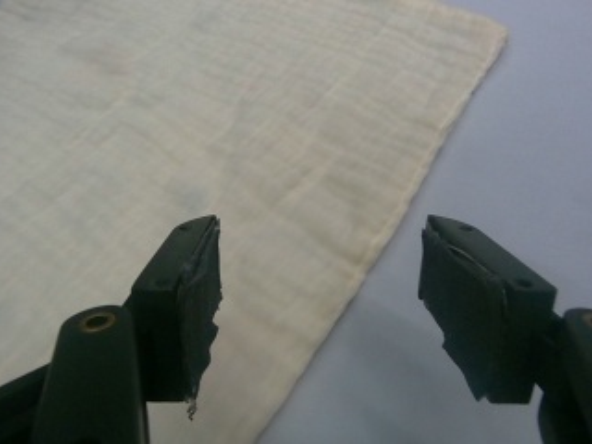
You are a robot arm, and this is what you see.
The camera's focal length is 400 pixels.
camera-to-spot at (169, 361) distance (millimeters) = 70
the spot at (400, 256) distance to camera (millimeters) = 148
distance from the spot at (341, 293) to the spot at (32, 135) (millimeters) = 173
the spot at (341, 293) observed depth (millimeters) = 144
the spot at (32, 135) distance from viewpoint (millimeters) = 198
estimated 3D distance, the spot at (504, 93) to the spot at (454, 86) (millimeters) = 21
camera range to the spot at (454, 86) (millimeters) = 185
